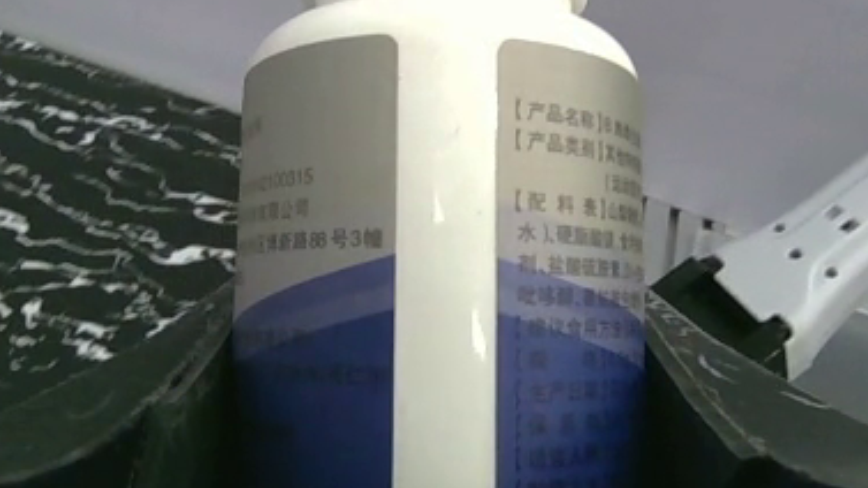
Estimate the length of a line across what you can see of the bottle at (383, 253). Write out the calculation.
True size ~ 4.6 cm
Edge pixels: (238, 253), (643, 253)
Size in the image = 643 - 238 = 405 px
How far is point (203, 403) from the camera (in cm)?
8.9
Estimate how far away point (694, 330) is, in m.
0.111
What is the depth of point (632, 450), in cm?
7.6
